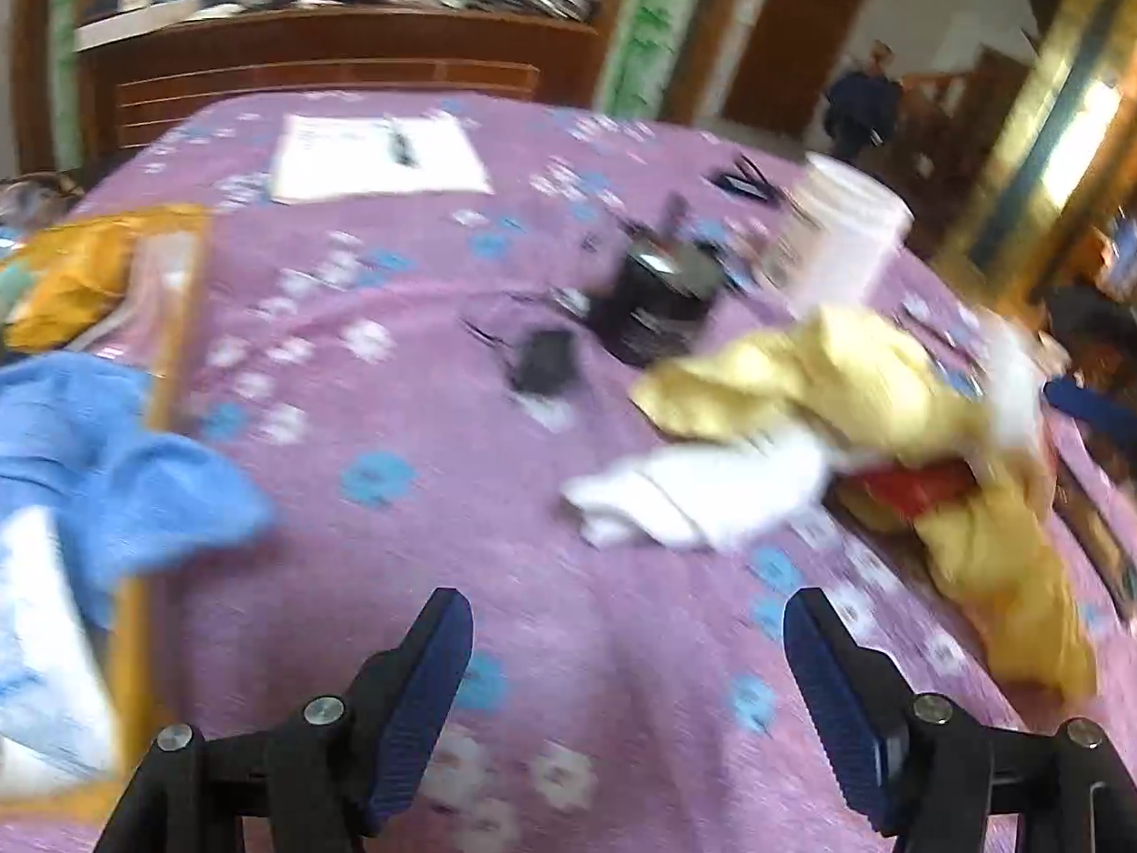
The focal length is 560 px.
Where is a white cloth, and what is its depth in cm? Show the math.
Position in the image: (683, 494)
Opposite edges: (696, 442), (718, 549)
Size in pixels = √((718 - 696)² + (549 - 442)²) = 109 px
Actual size ≈ 4.3 cm
Depth = focal length × actual size / size in pixels = 560 × 4.3 / 109 = 22.1 cm
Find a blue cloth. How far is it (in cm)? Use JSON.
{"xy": [148, 489], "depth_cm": 11.4}
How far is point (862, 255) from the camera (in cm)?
34.6
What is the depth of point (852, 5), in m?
3.279
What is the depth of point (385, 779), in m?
0.065
